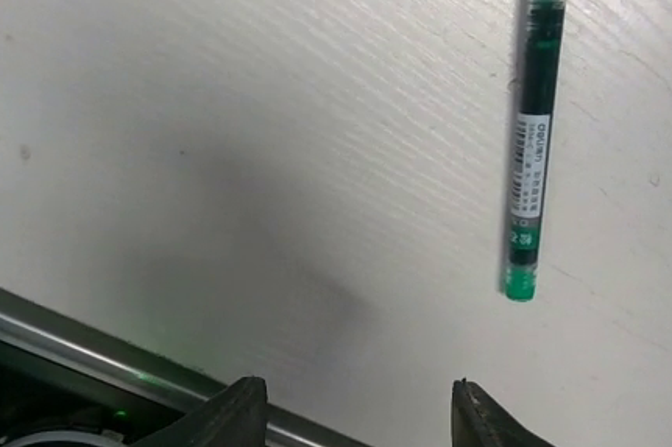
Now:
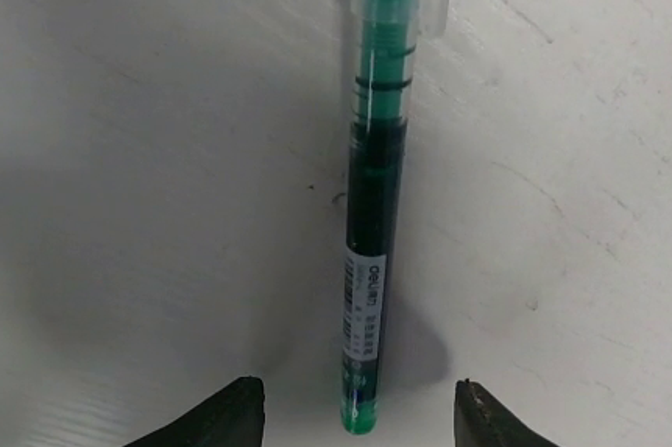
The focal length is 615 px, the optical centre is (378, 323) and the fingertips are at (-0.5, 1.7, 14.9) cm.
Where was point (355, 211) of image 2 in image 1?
[529, 79]
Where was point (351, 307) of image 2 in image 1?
[522, 166]
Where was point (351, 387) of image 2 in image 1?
[517, 249]
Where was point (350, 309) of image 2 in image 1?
[520, 169]
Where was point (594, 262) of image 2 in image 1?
out of view
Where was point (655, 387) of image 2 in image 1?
out of view
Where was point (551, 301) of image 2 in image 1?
[669, 177]
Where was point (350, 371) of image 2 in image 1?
[517, 231]
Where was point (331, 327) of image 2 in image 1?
[501, 198]
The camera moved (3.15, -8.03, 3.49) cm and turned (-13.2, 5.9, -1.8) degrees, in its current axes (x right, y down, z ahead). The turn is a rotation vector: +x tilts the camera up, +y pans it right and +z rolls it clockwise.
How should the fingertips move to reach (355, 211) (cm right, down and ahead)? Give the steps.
Match in image 1: (529, 79)
Lens distortion: small
With the camera's turn undone = (529, 79) rotated by (13.2, -5.9, 1.8) degrees = (489, -92)
Parallax in y = -92 - 211 = -303 px
Pixels from centre = -92 - 323 = -415 px
Depth = (focal length * move down - pixels from centre * move ahead) / parallax = (615 * (-8.03) - (-415) * 3.49) / (-303) = (-4938.45 - (-1448.35)) / (-303) = -3490.1 / (-303) = 11.5 cm
Right of the camera = (x - centre x) * depth / focal length = (355 - 378) * 11.5 / 615 = -0.4 cm
Down from the camera = (y - centre y) * depth / focal length = (211 - 323) * 11.5 / 615 = -2.1 cm
From the fingertips = (right, down, depth) - fingertips = (-0.4, -2.1, 11.5) - (-0.5, 1.7, 14.9) = (0.1, -3.8, -3.4) cm
Would the fingertips close on that exact spot? no
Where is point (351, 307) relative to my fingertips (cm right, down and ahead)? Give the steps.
Match in image 1: (522, 166)
Lens distortion: small
With the camera's turn undone = (522, 166) rotated by (13.2, -5.9, 1.8) degrees = (474, 12)
Parallax in y = 12 - 307 = -295 px
Pixels from centre = 12 - 323 = -311 px
Depth = (focal length * move down - pixels from centre * move ahead) / parallax = (615 * (-8.03) - (-311) * 3.49) / (-295) = (-4938.45 - (-1085.39)) / (-295) = -3853.06 / (-295) = 13.1 cm
Right of the camera = (x - centre x) * depth / focal length = (351 - 378) * 13.1 / 615 = -0.6 cm
Down from the camera = (y - centre y) * depth / focal length = (307 - 323) * 13.1 / 615 = -0.3 cm
From the fingertips = (right, down, depth) - fingertips = (-0.6, -0.3, 13.1) - (-0.5, 1.7, 14.9) = (-0.1, -2.0, -1.8) cm
Would the fingertips close on that exact spot? no
